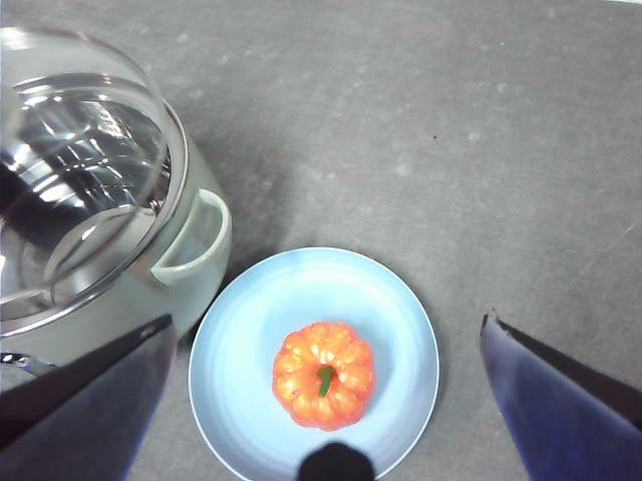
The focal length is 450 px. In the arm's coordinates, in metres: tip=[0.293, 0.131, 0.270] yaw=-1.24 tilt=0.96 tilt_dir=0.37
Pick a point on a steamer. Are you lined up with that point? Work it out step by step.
Steamer: at (191, 250)
Spot straight below the gripper: (342, 458)
Error right in the picture ≈ -0.108 m
Error up in the picture ≈ 0.124 m
Picture right, in the arm's axes = (cos(yaw), sin(yaw)) = (cos(-1.24), sin(-1.24)) = (0.325, -0.946)
Picture up, in the arm's axes = (-sin(yaw), cos(yaw)) = (0.946, 0.325)
Move = error right × picture right + error up × picture up = -0.108 × (0.325, -0.946) + 0.124 × (0.946, 0.325) = (0.082, 0.142) m
Goal = tip + move = (0.293, 0.131) + (0.082, 0.142) = (0.375, 0.273) m
Length of the move = √(0.082² + 0.142²) = 0.164 m
Lined up (within 0.02 m)? 0.164 ≥ 0.02, so no
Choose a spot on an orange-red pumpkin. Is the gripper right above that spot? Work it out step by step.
Orange-red pumpkin: at (324, 374)
Spot straight below the gripper: (342, 458)
Error right in the picture ≈ -0.012 m
Error up in the picture ≈ 0.046 m
Picture right, in the arm's axes = (cos(yaw), sin(yaw)) = (cos(-1.24), sin(-1.24)) = (0.325, -0.946)
Picture up, in the arm's axes = (-sin(yaw), cos(yaw)) = (0.946, 0.325)
Move = error right × picture right + error up × picture up = -0.012 × (0.325, -0.946) + 0.046 × (0.946, 0.325) = (0.040, 0.026) m
Goal = tip + move = (0.293, 0.131) + (0.040, 0.026) = (0.333, 0.157) m
Length of the move = √(0.040² + 0.026²) = 0.048 m
Lined up (within 0.02 m)? 0.048 ≥ 0.02, so no
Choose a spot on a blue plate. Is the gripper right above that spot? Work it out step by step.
Blue plate: at (250, 330)
Spot straight below the gripper: (342, 458)
Error right in the picture ≈ -0.080 m
Error up in the picture ≈ 0.102 m
Picture right, in the arm's axes = (cos(yaw), sin(yaw)) = (cos(-1.24), sin(-1.24)) = (0.325, -0.946)
Picture up, in the arm's axes = (-sin(yaw), cos(yaw)) = (0.946, 0.325)
Move = error right × picture right + error up × picture up = -0.080 × (0.325, -0.946) + 0.102 × (0.946, 0.325) = (0.070, 0.109) m
Goal = tip + move = (0.293, 0.131) + (0.070, 0.109) = (0.363, 0.240) m
Length of the move = √(0.070² + 0.109²) = 0.130 m
Lined up (within 0.02 m)? 0.130 ≥ 0.02, so no
